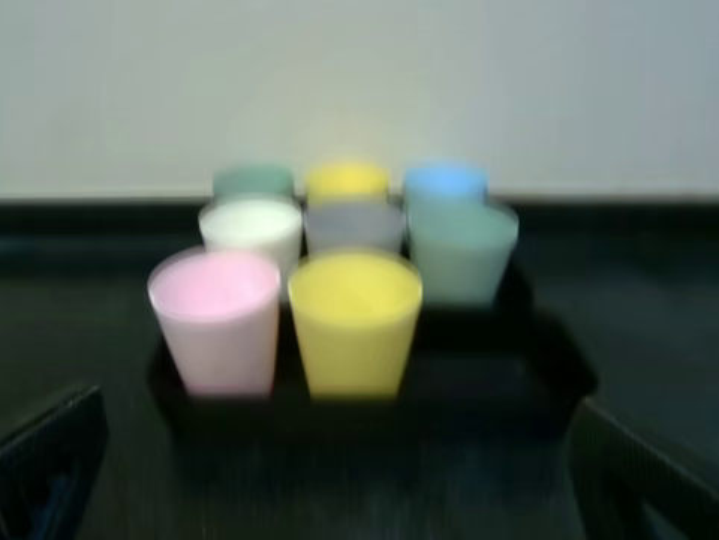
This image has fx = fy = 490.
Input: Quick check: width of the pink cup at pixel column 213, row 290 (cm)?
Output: 6.7 centimetres
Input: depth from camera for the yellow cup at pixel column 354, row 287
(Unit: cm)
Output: 30.3 centimetres
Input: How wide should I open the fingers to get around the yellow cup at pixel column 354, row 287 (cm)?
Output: 6.3 centimetres
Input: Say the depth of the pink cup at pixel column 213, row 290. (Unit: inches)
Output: 12.8 inches
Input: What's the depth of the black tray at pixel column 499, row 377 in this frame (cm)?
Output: 33.6 centimetres
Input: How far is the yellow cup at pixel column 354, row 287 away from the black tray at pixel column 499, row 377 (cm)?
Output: 12.6 centimetres
